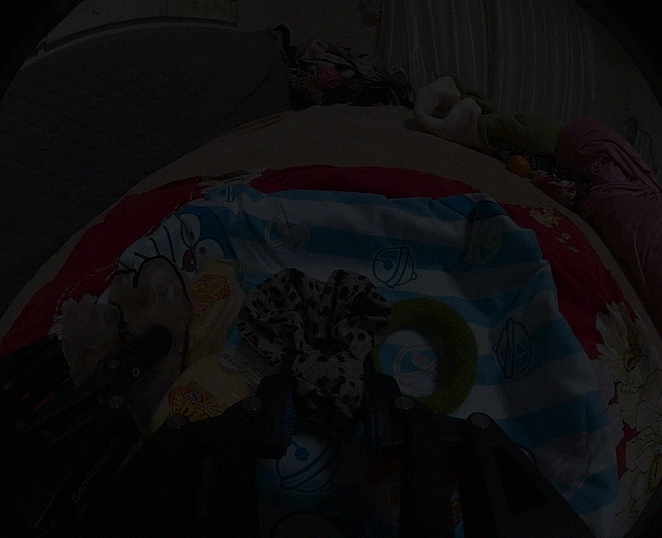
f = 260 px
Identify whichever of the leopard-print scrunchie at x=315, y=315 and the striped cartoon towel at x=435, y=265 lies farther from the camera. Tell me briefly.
That would be the striped cartoon towel.
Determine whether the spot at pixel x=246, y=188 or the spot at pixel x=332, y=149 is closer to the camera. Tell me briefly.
It's the spot at pixel x=246, y=188.
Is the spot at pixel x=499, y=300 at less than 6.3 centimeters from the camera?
no
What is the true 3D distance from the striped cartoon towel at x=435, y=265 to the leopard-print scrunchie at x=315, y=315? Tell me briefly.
Best guess: 11.4 centimeters.
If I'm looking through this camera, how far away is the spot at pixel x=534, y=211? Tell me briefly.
26.9 centimeters.
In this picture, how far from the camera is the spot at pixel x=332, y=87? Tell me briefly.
Somewhere near 112.4 centimeters.
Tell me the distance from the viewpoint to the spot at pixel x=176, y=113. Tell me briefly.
The camera is 56.5 centimeters from the spot at pixel x=176, y=113.
